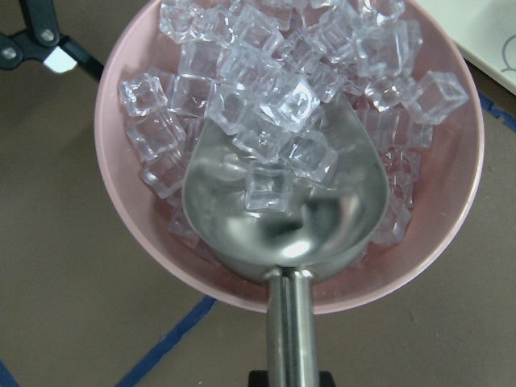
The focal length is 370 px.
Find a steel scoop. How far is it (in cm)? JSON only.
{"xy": [291, 249], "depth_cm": 14.9}
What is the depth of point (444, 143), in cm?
21.2
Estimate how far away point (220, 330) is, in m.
0.265
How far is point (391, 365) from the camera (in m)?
0.253
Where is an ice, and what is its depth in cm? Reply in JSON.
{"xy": [268, 181], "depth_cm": 17.0}
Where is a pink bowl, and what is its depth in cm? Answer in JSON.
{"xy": [445, 189], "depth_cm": 20.3}
